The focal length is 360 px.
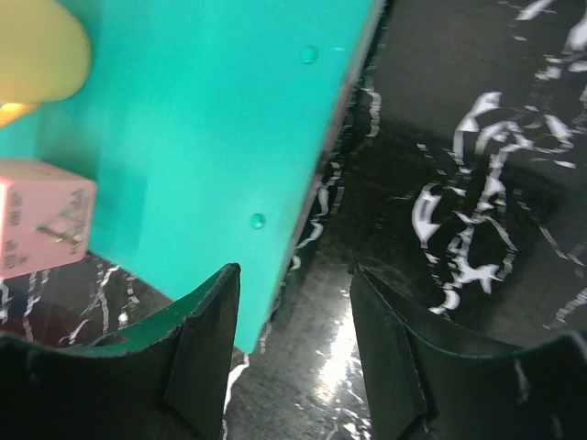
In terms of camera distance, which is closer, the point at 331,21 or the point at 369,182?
the point at 331,21

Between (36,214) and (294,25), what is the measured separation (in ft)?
0.60

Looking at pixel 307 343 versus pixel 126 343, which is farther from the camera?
pixel 307 343

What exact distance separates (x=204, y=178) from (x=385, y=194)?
10.3 centimetres

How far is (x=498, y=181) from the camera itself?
173 mm

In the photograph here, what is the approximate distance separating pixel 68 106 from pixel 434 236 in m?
0.25

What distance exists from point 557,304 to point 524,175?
6.4 centimetres

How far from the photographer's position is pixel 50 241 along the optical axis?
228 mm

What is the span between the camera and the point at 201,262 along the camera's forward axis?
0.712ft

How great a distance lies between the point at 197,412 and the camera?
0.284 feet

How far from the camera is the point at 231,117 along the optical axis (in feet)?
0.65

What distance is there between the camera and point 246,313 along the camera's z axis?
20.2 centimetres

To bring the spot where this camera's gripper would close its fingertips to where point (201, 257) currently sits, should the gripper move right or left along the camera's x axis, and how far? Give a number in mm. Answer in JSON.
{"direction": "left", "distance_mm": 56}

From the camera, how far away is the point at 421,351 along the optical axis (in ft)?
0.21

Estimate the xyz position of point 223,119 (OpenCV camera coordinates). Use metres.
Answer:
(-0.041, -0.058, 0.199)

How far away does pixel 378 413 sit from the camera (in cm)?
9.9

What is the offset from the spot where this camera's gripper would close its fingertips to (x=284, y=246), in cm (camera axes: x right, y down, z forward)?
(-0.5, -0.8, 3.8)

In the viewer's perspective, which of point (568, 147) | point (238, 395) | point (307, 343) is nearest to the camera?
point (568, 147)

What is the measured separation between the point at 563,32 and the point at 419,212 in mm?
100

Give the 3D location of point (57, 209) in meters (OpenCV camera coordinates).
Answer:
(-0.151, -0.009, 0.224)

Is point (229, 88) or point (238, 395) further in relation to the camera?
point (238, 395)

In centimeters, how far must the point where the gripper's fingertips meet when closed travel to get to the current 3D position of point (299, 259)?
6.1

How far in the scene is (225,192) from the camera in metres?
0.20

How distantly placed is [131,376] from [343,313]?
0.535ft

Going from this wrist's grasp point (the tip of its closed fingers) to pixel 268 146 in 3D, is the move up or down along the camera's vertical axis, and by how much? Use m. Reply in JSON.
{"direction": "up", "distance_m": 0.060}

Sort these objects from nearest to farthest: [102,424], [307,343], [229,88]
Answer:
[102,424]
[229,88]
[307,343]

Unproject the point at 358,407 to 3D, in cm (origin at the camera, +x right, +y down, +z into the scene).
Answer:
(3.6, 10.8, 21.0)
